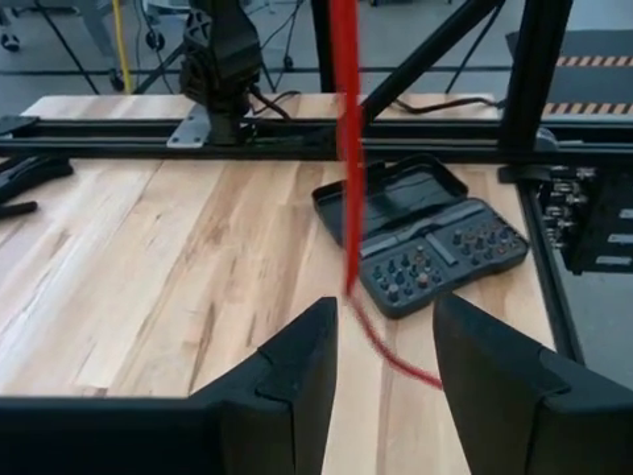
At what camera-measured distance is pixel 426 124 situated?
0.561 metres

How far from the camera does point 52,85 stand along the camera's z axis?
2.762m

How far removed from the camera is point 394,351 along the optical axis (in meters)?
0.355

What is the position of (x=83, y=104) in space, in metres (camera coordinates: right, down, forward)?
(-0.388, -0.222, 0.744)

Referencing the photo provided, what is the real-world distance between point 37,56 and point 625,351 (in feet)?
12.106

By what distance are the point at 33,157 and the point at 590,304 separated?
133.6cm

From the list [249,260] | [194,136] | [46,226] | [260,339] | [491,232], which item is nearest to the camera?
[260,339]

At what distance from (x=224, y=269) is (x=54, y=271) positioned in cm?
18.6

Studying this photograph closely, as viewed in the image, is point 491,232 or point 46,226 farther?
point 46,226

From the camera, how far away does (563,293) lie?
37.2 centimetres

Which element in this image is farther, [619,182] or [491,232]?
[619,182]

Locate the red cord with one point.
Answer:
(346, 145)

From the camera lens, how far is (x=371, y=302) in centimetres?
39.4

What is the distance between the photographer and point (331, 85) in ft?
3.150

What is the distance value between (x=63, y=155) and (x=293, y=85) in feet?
5.981

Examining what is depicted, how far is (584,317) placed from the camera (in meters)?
1.141

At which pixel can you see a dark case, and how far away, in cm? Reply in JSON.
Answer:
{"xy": [420, 231], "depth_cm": 41.8}

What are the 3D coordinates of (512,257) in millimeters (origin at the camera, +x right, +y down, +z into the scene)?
(185, 19, 390)

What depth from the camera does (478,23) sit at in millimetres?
416
